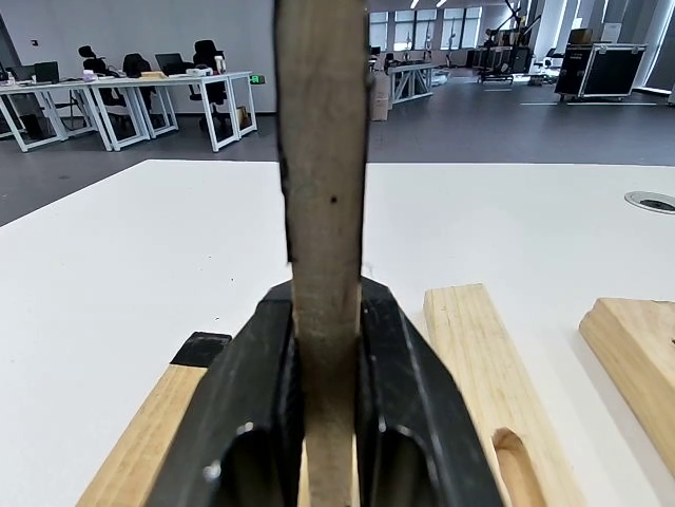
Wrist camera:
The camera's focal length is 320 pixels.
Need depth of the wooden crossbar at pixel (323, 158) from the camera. 0.051 metres
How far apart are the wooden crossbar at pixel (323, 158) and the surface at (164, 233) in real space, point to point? 0.293 metres
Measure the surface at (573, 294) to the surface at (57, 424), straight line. 0.300 metres
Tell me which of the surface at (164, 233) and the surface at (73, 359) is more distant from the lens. the surface at (164, 233)
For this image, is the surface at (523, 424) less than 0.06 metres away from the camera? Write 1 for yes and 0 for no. 0
